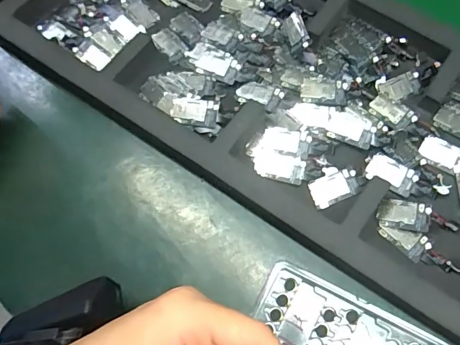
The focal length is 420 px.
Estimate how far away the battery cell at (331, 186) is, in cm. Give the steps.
Endpoints: (310, 195), (356, 173)
Actual size ≈ 4.0 cm
Size in the image = sqrt((356 - 310)^2 + (195 - 173)^2) = 51 px
Distance = focal length * actual size / size in the image = 420 * 4.0 / 51 = 32.9 cm
